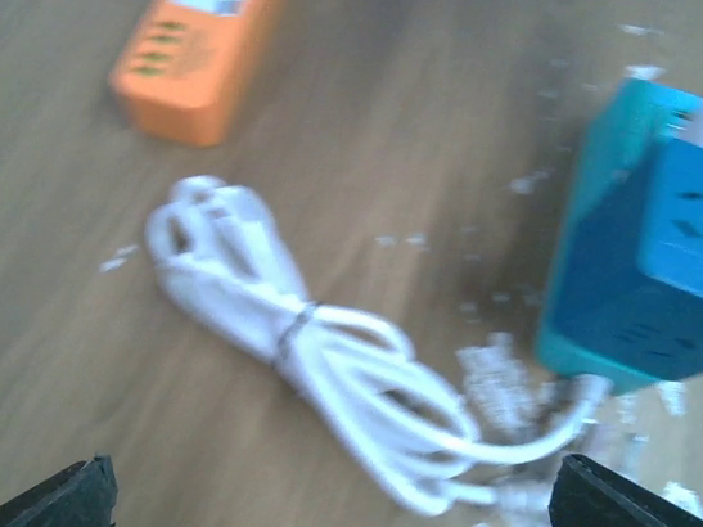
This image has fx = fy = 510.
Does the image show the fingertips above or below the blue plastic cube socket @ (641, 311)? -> Below.
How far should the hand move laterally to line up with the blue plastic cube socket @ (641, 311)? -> 4.2 inches to the right.
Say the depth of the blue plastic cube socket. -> 6.7 inches.
